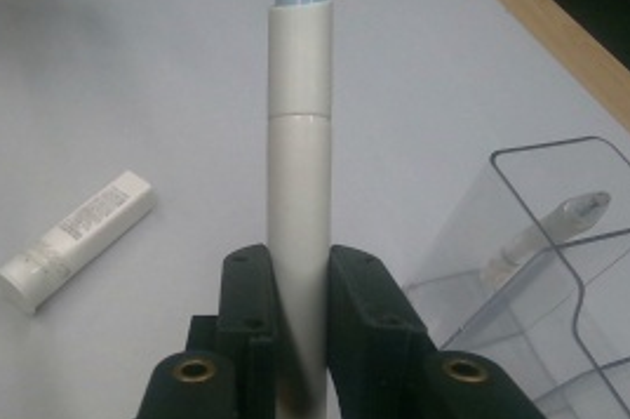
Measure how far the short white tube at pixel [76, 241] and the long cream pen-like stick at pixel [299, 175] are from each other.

about 0.178 metres

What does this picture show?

It shows a gripper holding a pen-like stick over a pale surface, with a white tube and a clear container nearby.

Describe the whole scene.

A black gripper holds a long off-white stick upright in the frame, above a pale grey surface. A short white tube with printed text lies to the left, and a clear plastic container with a slim, pale object inside is on the right. A strip of wood-coloured edging shows in the top right corner.

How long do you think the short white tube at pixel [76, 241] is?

about 0.088 metres

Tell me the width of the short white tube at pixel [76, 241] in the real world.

about 0.023 metres

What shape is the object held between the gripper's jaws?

A long, thin cylinder

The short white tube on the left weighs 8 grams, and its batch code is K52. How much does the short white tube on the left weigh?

8 grams

